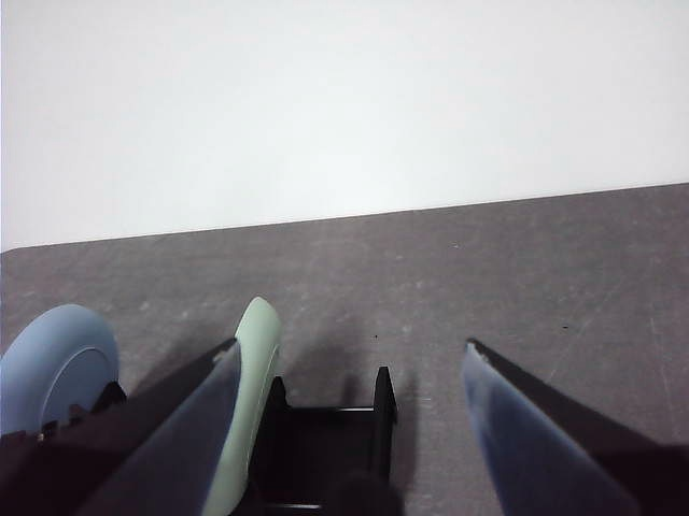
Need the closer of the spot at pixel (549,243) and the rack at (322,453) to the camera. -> The rack at (322,453)
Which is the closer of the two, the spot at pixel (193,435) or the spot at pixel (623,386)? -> The spot at pixel (193,435)
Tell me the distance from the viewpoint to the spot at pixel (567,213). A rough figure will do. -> Approximately 30 inches
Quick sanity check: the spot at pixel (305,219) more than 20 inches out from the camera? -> Yes
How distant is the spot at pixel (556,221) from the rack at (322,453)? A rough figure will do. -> Approximately 19 inches
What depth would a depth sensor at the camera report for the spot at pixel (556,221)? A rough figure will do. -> Approximately 29 inches
